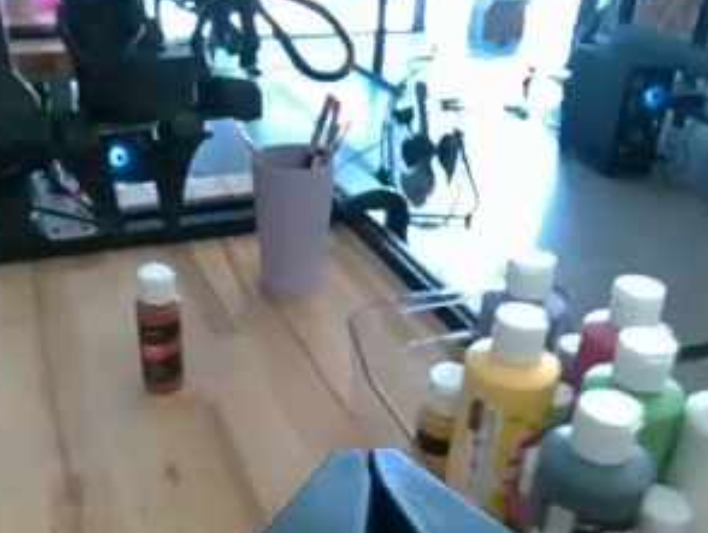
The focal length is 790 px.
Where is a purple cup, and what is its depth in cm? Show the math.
Position in the image: (292, 189)
Opposite edges: (292, 145), (292, 297)
Size in pixels = 297 − 145 = 152 px
Actual size ≈ 14.1 cm
Distance = focal length × actual size ÷ size in pixels = 790 × 14.1 ÷ 152 = 73.3 cm
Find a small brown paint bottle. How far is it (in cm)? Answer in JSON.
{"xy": [157, 309], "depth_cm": 57.2}
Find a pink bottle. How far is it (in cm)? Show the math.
Position in the image: (634, 290)
Opposite edges: (574, 365), (655, 283)
Size in pixels = √((655 − 574)² + (365 − 283)²) = 115 px
Actual size ≈ 6.2 cm
Distance = focal length × actual size ÷ size in pixels = 790 × 6.2 ÷ 115 = 42.6 cm
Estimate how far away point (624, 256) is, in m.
2.790
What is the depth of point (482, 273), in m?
2.661
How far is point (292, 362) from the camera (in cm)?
65.8
